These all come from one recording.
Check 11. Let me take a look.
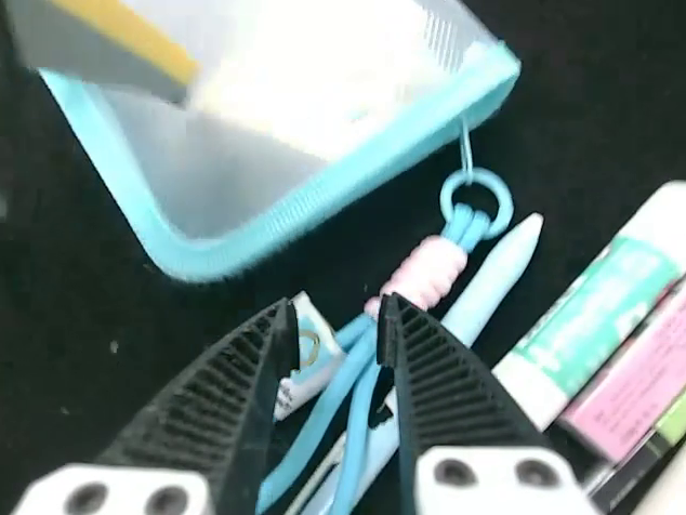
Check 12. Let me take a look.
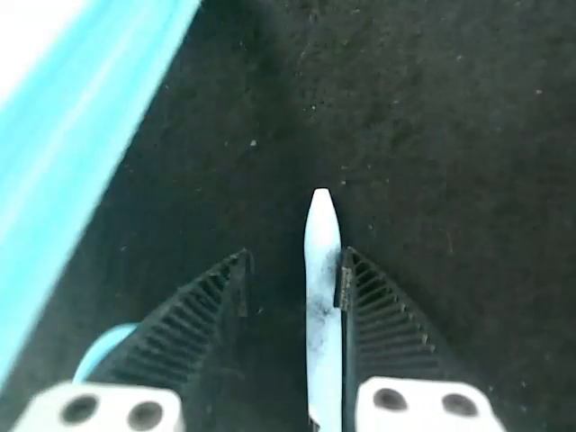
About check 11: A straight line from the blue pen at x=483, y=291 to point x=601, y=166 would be 6.2 cm long.
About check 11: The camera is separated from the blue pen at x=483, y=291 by 14.7 cm.
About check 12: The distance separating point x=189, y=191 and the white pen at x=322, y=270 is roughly 5.5 cm.
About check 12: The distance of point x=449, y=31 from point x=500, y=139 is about 3.5 cm.
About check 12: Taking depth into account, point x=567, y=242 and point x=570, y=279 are 1.1 cm apart.
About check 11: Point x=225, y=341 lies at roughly 11.4 cm from the camera.
